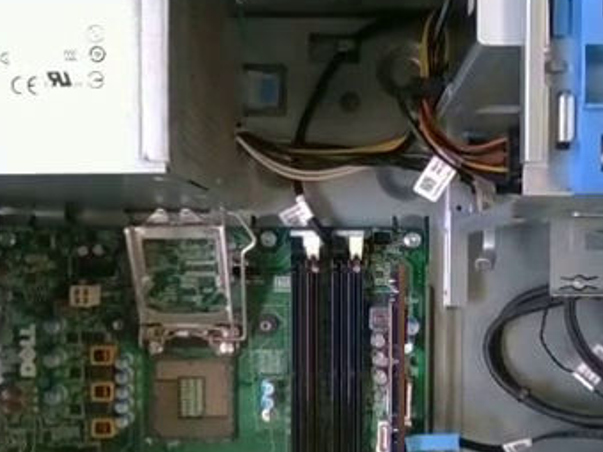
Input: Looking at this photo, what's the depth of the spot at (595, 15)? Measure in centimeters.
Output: ~19.5 centimeters
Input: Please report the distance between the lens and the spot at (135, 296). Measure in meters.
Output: ~0.355 meters
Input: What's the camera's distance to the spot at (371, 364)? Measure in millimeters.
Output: ~341 millimeters
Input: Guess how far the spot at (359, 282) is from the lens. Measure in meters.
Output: ~0.343 meters
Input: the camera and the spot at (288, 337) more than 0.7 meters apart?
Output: No
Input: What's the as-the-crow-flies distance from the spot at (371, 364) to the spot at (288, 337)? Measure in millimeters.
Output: ~44 millimeters
